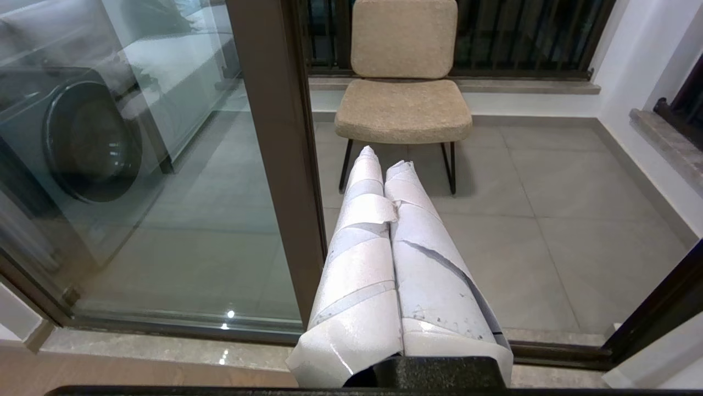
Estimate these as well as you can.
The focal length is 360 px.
distance from the spot at pixel (45,368) to the chair seen at (403,82) (feet)	6.6
estimated depth of the spot at pixel (177,320) (feet)	4.1
closest to lens, the chair seen at (403,82) or the spot at pixel (550,375)	spot at pixel (550,375)
shallower of the spot at pixel (45,368) and the spot at pixel (506,93)	spot at pixel (45,368)
